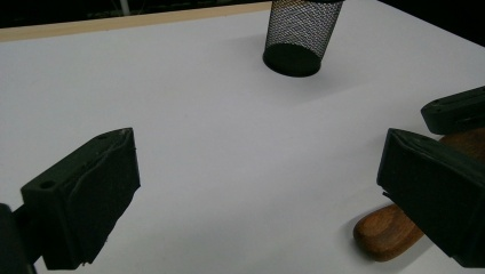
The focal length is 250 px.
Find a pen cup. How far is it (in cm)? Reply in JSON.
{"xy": [302, 18], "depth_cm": 27.8}
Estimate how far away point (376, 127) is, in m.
0.277
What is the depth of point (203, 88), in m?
0.299
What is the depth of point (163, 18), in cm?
46.6
